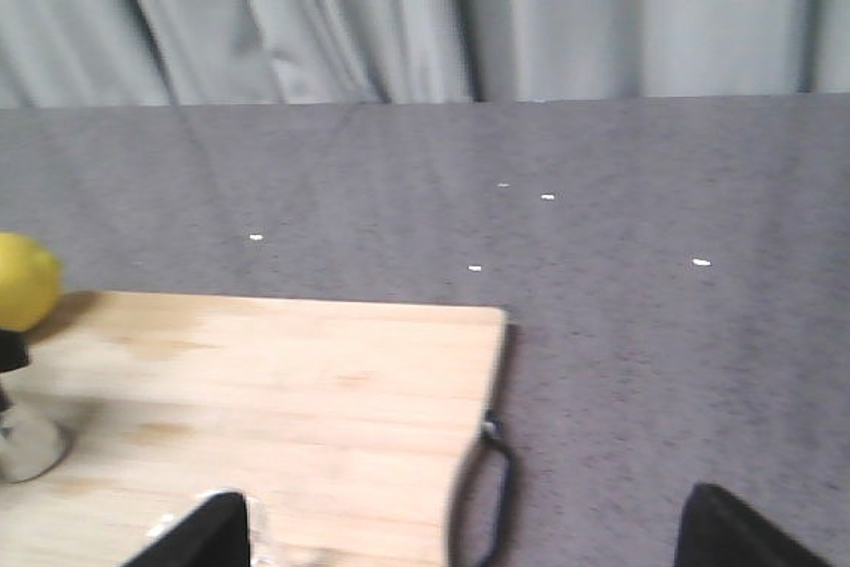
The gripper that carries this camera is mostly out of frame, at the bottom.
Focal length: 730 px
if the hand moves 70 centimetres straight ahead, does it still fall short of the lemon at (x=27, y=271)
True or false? false
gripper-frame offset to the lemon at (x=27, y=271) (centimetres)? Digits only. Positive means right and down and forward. (-27.4, 4.9, 34.9)
